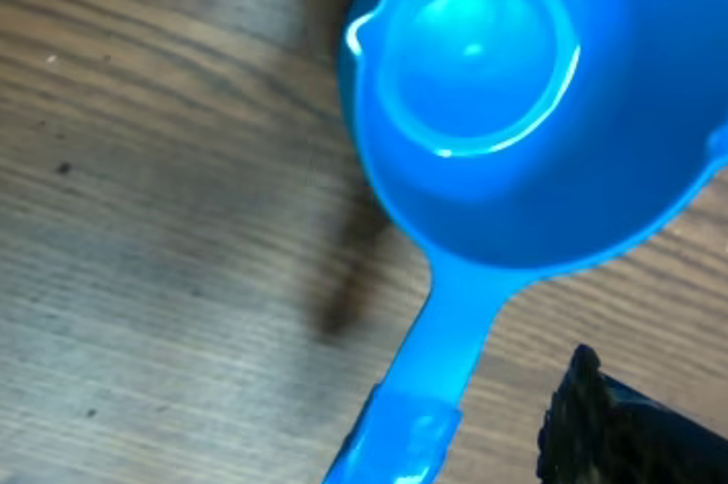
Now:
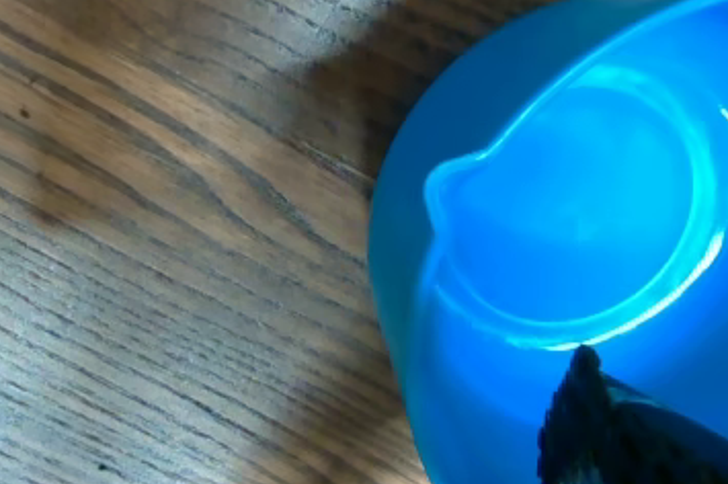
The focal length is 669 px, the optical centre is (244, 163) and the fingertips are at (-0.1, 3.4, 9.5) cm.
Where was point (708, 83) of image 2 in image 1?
out of view
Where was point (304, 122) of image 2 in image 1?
[287, 31]
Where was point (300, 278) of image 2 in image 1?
[305, 137]
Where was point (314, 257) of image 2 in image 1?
[312, 122]
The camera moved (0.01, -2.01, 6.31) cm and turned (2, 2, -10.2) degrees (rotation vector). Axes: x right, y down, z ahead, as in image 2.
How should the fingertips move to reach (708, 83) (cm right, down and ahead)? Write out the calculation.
Same point in image 1: out of view, so can't triangulate
Depth by eye ≈ 11.3 cm
Right of the camera = (x - centre x) × depth / focal length = (708 - 244) × 11.3 / 669 = 7.8 cm
Down from the camera = (y - centre y) × depth / focal length = (83 - 163) × 11.3 / 669 = -1.4 cm
Offset = (right, down, depth) - fingertips = (7.8, -1.4, 11.3) - (-0.1, 3.4, 9.5) = (7.9, -4.8, 1.8) cm
Between the fingers? no
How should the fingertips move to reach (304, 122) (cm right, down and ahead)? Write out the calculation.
Same point in image 1: (287, 31)
Lens distortion: small
Without the rotation = (287, 31) rotated by (-2, -2, 10.2) degrees = (284, 63)
Disparity in y = 63 - 122 = -59 px
Pixels from centre = 63 - 163 = -100 px
Depth = (focal length × move down - pixels from centre × move ahead) / disparity = (669 × (-2.01) - (-100) × 6.31) / (-59) = (-1344.69 - (-631)) / (-59) = -713.69 / (-59) = 12.1 cm
Right of the camera = (x - centre x) × depth / focal length = (304 - 244) × 12.1 / 669 = 1.1 cm
Down from the camera = (y - centre y) × depth / focal length = (122 - 163) × 12.1 / 669 = -0.7 cm
Offset = (right, down, depth) - fingertips = (1.1, -0.7, 12.1) - (-0.1, 3.4, 9.5) = (1.2, -4.1, 2.6) cm
Between the fingers? no
